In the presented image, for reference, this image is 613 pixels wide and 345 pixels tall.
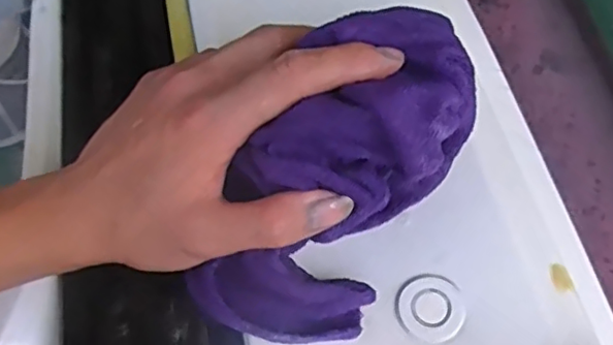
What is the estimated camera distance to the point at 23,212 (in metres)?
0.278

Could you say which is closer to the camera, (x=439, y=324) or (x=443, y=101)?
(x=443, y=101)

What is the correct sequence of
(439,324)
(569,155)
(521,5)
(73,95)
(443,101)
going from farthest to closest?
1. (521,5)
2. (569,155)
3. (73,95)
4. (439,324)
5. (443,101)

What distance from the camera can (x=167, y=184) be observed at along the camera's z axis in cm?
26.2

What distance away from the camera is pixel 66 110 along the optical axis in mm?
369

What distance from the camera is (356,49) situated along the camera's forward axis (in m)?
0.266

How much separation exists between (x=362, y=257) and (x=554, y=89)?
41.3 centimetres

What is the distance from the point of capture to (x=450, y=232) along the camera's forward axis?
0.312 metres

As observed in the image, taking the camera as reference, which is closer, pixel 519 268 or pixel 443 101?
pixel 443 101

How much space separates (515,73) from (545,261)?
372 mm

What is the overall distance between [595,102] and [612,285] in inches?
7.33

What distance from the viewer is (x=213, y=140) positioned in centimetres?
26.4

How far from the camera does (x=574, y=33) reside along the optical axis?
65.4cm

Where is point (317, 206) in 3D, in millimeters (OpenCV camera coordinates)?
(5, 14, 262)

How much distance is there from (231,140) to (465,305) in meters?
0.133

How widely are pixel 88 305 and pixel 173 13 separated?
0.606 feet

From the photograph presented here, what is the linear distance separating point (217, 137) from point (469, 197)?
0.445 ft

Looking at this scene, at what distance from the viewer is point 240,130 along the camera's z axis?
0.267 metres

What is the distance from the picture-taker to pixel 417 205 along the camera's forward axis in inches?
12.48

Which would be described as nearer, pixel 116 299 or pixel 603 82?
pixel 116 299

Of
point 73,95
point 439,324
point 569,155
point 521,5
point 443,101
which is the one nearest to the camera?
point 443,101

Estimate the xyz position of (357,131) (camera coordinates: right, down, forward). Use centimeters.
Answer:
(2.0, -1.6, 24.8)

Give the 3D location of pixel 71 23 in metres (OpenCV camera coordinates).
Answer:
(-0.153, -0.097, 0.411)
